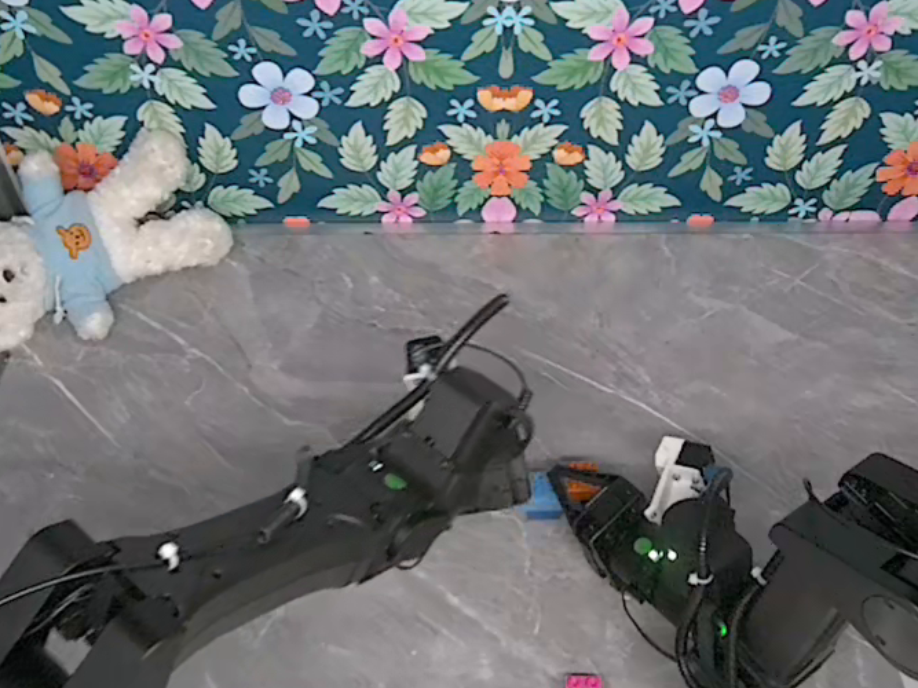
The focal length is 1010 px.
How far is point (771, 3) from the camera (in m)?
1.037
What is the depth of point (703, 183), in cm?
121.7
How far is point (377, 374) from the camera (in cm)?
109.2
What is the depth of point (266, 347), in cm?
111.9
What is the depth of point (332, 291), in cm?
116.6
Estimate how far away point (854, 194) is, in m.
1.228
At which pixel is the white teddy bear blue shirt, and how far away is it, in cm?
(61, 255), 109.9 cm
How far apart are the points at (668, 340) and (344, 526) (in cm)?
61.0
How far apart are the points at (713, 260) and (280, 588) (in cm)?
79.5
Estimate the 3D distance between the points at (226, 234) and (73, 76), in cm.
23.5
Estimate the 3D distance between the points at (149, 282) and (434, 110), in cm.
38.2
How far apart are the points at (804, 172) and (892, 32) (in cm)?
19.5
